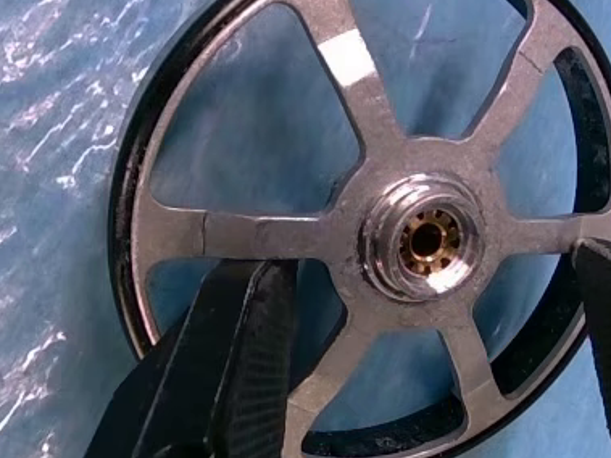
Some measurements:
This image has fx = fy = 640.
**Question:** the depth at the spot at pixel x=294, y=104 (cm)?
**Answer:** ~11.4 centimetres

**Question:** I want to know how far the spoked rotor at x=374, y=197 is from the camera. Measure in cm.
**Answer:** ~8.8 centimetres

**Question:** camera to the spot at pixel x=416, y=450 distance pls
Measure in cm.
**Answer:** ~10.9 centimetres

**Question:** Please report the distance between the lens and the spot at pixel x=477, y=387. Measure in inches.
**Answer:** ~4.1 inches

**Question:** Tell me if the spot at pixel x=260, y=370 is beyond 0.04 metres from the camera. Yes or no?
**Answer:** yes

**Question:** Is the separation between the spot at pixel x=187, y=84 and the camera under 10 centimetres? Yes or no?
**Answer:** yes

